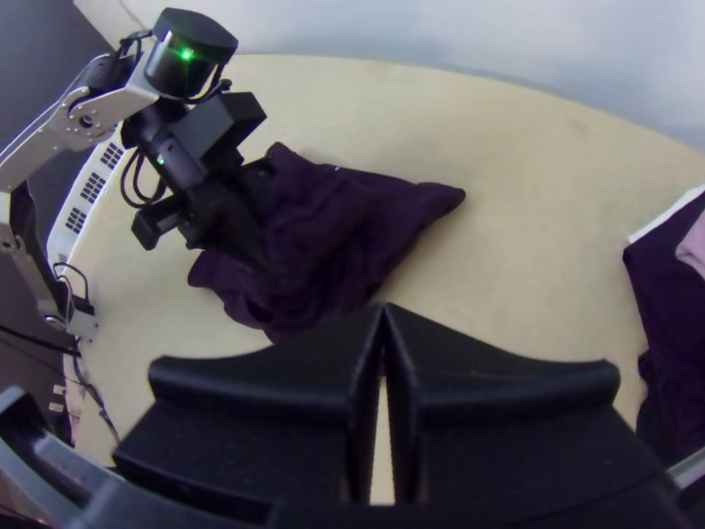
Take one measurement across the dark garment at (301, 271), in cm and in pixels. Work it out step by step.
Actual span ≈ 20.2 cm
Opposite edges: (264, 330), (367, 172)
Apparent span = √((367 − 264)² + (330 − 172)²) = 189 px
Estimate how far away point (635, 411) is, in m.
0.21
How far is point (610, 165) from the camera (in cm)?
31.6
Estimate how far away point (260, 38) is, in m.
0.63
